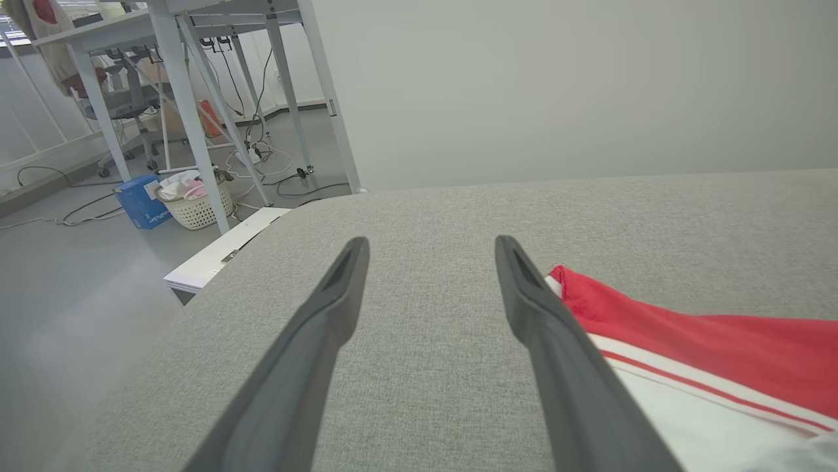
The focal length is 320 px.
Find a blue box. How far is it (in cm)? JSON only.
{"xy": [146, 210], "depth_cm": 140.2}
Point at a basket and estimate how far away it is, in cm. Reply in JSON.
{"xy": [193, 214], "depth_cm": 128.6}
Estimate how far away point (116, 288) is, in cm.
111.0
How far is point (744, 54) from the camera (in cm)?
48.0
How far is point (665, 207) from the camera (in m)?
0.33
